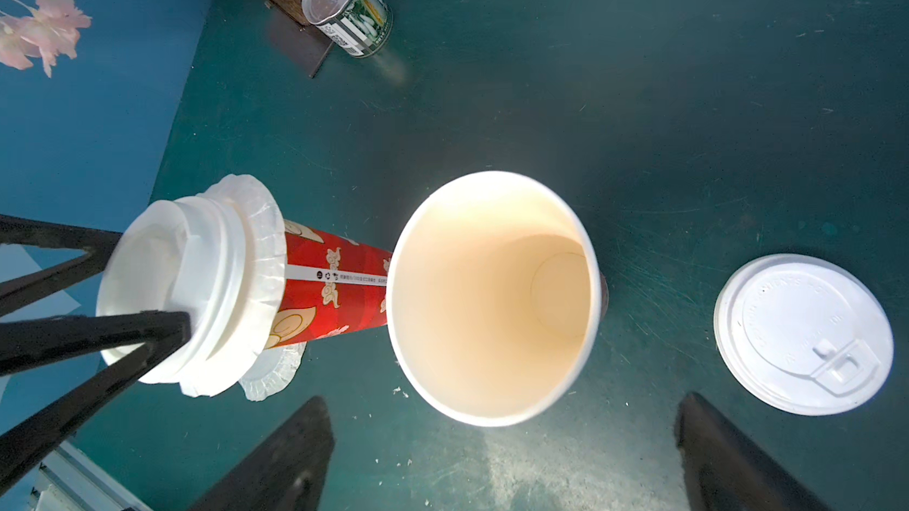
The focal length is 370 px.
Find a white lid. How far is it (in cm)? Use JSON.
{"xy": [805, 338], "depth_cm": 22.3}
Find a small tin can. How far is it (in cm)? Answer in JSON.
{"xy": [344, 6], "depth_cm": 38.0}
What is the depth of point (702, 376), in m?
0.252
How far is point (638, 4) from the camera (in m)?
0.325
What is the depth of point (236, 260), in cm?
18.7
